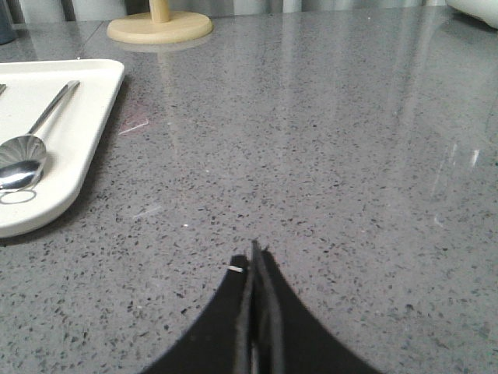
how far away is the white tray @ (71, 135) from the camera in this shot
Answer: 11.5 inches.
